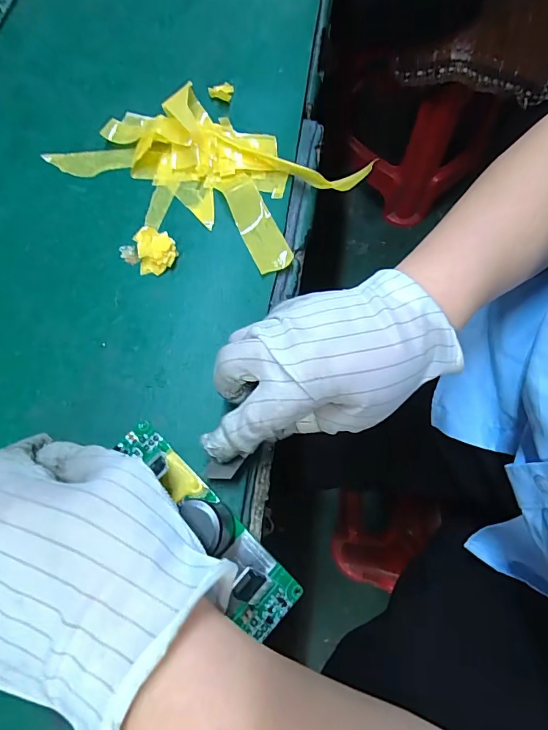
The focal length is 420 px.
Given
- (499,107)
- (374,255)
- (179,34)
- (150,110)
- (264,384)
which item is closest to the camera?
(264,384)

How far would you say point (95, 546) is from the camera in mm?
161

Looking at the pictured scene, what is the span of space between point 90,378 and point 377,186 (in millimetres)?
1017

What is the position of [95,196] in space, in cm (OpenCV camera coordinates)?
(-13.9, -13.2, 33.1)

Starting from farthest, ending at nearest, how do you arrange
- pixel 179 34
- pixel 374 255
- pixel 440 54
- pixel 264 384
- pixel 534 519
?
pixel 374 255 → pixel 440 54 → pixel 179 34 → pixel 534 519 → pixel 264 384

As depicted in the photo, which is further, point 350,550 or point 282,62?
point 350,550

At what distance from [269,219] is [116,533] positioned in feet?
0.795

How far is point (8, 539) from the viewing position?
0.541ft

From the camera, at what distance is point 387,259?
3.817ft

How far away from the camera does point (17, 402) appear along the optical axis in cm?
28.0

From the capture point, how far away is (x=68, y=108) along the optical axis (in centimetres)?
35.9

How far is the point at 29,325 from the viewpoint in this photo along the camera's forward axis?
0.971 feet

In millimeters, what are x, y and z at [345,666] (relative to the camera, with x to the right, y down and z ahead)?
(50, 209, 300)

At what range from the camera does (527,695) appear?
266 mm

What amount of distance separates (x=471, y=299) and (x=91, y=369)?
24.5 centimetres

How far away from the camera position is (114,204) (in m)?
0.330

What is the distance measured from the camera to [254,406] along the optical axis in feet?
0.733

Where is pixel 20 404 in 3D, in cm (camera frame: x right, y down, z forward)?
(-16.3, 2.5, 27.9)

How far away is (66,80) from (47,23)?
8.7cm

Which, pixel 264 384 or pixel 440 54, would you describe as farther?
pixel 440 54

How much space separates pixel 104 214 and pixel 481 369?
335 mm

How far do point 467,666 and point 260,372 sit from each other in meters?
0.246
